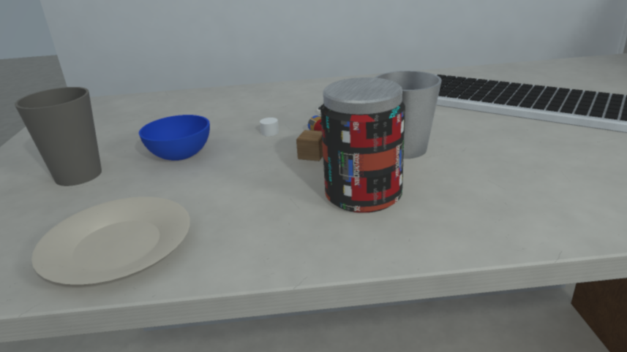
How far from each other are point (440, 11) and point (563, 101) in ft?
1.24

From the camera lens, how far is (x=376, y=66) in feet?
3.44

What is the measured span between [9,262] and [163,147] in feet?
0.73

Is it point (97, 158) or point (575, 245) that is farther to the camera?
point (97, 158)

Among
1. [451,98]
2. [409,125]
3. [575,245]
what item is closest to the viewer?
[575,245]

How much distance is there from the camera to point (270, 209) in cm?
52.9

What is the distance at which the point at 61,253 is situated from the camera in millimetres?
463

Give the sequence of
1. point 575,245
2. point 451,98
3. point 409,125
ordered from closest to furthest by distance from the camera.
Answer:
point 575,245
point 409,125
point 451,98

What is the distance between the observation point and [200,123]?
0.69 meters

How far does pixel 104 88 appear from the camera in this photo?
40.28 inches

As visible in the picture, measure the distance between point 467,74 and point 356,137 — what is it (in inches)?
22.12

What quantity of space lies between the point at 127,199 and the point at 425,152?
14.91 inches

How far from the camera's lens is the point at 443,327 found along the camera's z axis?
51.21 inches

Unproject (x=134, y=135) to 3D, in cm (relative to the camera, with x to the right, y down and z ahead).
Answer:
(-28.6, -6.5, 75.2)

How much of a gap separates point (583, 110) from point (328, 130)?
17.08 inches

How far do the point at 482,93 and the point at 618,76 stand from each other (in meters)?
0.30

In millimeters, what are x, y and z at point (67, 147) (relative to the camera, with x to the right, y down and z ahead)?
(-303, -35, 581)

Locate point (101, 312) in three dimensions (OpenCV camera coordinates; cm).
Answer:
(-18.3, 11.8, 40.6)

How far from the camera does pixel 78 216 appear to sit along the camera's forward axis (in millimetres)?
512

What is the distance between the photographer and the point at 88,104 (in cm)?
59.1

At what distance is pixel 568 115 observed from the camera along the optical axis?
2.237 ft

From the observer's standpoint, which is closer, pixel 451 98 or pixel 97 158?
pixel 97 158
